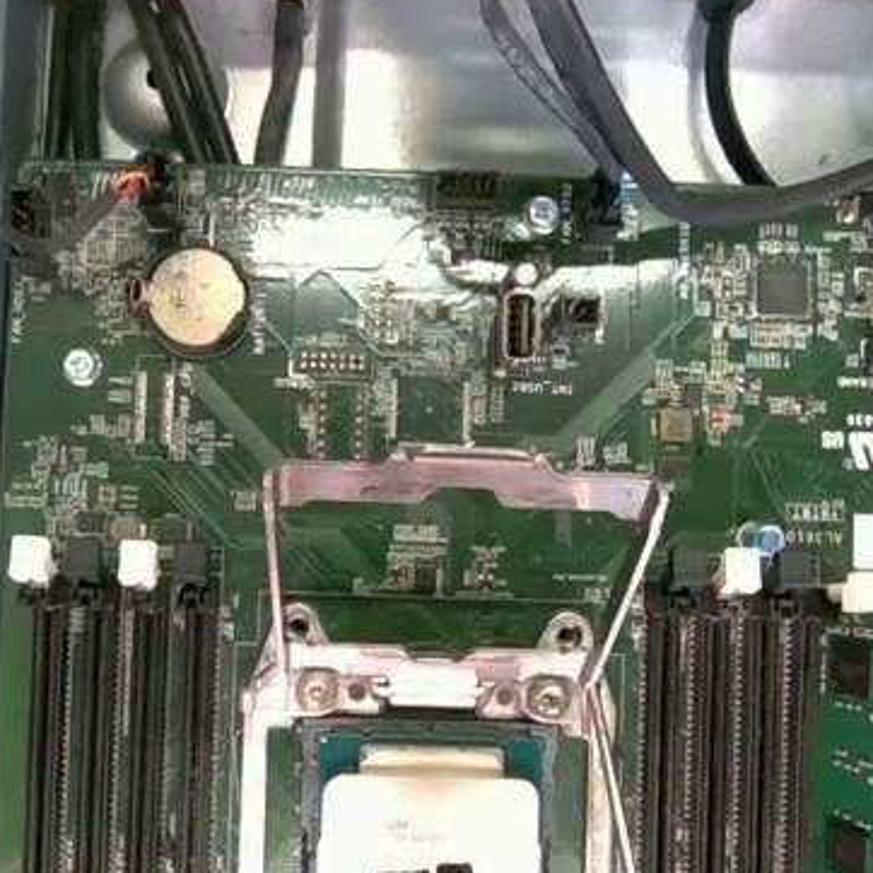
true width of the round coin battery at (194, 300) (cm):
2.4
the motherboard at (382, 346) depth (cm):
19.9
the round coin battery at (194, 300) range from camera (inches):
7.6
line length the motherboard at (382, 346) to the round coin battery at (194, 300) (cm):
3.9
